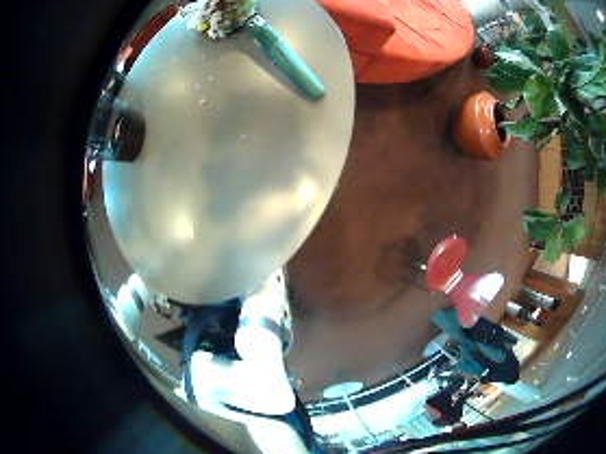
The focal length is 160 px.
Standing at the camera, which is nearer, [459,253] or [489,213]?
[459,253]

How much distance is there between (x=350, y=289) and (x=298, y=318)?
526 millimetres

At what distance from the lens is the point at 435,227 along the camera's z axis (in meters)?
1.241

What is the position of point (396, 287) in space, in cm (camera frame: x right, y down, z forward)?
(84.5, 64.4, 140.9)

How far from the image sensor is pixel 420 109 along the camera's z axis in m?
0.896

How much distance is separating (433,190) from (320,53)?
1463 mm

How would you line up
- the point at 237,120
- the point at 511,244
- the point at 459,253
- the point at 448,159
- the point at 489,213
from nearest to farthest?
the point at 237,120 → the point at 459,253 → the point at 448,159 → the point at 489,213 → the point at 511,244

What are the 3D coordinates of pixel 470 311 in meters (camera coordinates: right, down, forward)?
(0.966, 0.653, 0.641)

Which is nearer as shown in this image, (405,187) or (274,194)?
(274,194)

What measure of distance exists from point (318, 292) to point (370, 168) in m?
1.072

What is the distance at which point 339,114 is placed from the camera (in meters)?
0.287

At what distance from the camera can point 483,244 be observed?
139.6 cm

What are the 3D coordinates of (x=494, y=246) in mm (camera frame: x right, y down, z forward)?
(2956, 563, 1446)

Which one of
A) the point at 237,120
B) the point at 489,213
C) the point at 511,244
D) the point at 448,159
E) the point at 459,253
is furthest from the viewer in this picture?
the point at 511,244

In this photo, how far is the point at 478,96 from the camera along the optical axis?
0.470 m

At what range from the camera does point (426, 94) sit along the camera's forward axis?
2.761 ft

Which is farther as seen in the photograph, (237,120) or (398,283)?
(398,283)

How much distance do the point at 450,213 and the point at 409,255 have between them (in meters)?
0.660

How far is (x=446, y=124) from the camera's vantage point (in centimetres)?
92.0

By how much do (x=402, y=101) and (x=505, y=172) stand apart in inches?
89.74

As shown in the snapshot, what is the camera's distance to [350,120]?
0.953 ft

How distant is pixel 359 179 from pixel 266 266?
0.956m

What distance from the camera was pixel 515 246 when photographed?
5.181 ft
